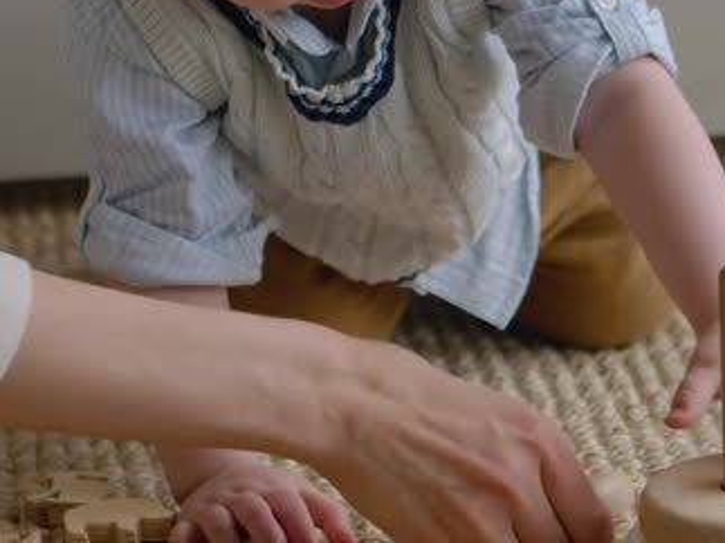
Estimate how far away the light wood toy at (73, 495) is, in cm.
148.2
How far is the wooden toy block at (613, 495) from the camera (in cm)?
146.4
